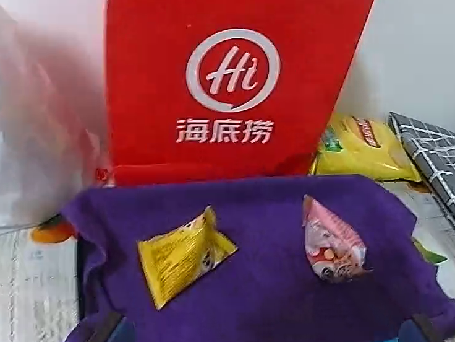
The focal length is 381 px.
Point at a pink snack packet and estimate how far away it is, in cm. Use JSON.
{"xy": [334, 251], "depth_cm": 35.5}
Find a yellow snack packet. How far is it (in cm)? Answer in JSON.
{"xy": [182, 255], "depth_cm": 30.9}
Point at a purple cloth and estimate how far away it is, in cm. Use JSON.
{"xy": [263, 301], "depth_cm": 33.9}
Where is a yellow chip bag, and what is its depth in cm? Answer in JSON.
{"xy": [362, 149], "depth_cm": 48.2}
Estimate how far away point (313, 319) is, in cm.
33.6
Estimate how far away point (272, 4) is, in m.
0.275
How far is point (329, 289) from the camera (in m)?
0.364
